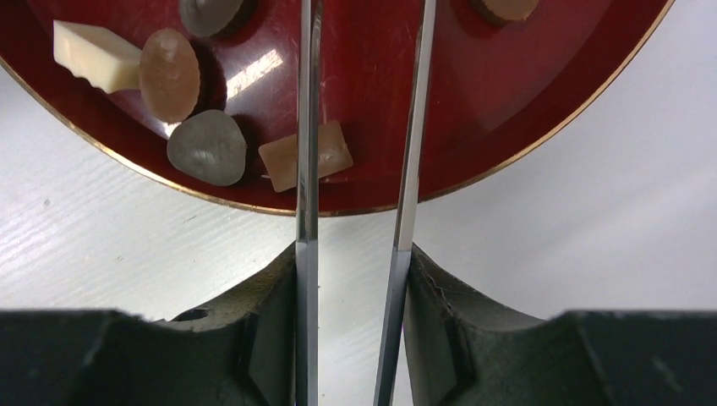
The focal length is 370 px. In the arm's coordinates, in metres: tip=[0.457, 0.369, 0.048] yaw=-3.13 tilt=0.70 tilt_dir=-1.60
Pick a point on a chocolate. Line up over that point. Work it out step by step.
Chocolate: pixel (170, 80)
Spot straight below the gripper: (351, 225)
Gap right in the image ≈ -0.074 m
Gap up in the image ≈ 0.066 m
Image right, in the arm's axes = (cos(yaw), sin(yaw)) = (cos(-3.13), sin(-3.13)) = (-1.000, -0.012)
Image up, in the arm's axes = (-sin(yaw), cos(yaw)) = (0.012, -1.000)
Move = gap right × image right + gap up × image up = -0.074 × (-1.000, -0.012) + 0.066 × (0.012, -1.000) = (0.075, -0.065) m
New position = tip + move = (0.457, 0.369) + (0.075, -0.065) = (0.532, 0.304) m
Distance to move = √(0.075² + (-0.065)²) = 0.099 m
Lined up already (within 0.02 m)? 0.099 ≥ 0.02, so no
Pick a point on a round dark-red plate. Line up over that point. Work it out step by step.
Round dark-red plate: pixel (518, 74)
Spot straight below the gripper: (351, 225)
Gap right in the image ≈ 0.075 m
Gap up in the image ≈ 0.072 m
Image right, in the arm's axes = (cos(yaw), sin(yaw)) = (cos(-3.13), sin(-3.13)) = (-1.000, -0.012)
Image up, in the arm's axes = (-sin(yaw), cos(yaw)) = (0.012, -1.000)
Move = gap right × image right + gap up × image up = 0.075 × (-1.000, -0.012) + 0.072 × (0.012, -1.000) = (-0.074, -0.073) m
New position = tip + move = (0.457, 0.369) + (-0.074, -0.073) = (0.383, 0.296) m
Distance to move = √((-0.074)² + (-0.073)²) = 0.104 m
Lined up already (within 0.02 m)? 0.104 ≥ 0.02, so no
